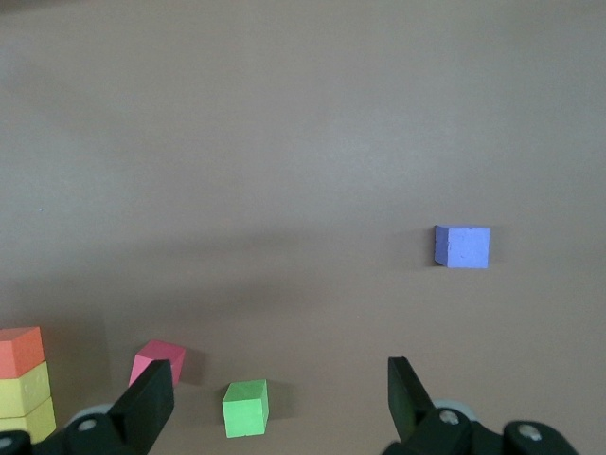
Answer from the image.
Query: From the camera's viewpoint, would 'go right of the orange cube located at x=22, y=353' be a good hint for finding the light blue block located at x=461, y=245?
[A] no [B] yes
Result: B
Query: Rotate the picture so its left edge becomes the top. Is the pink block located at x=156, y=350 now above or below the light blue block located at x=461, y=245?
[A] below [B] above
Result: B
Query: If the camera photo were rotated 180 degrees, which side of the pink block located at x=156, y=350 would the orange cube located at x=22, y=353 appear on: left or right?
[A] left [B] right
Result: B
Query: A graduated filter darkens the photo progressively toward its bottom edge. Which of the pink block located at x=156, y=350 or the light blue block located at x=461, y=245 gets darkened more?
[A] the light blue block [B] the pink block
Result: B
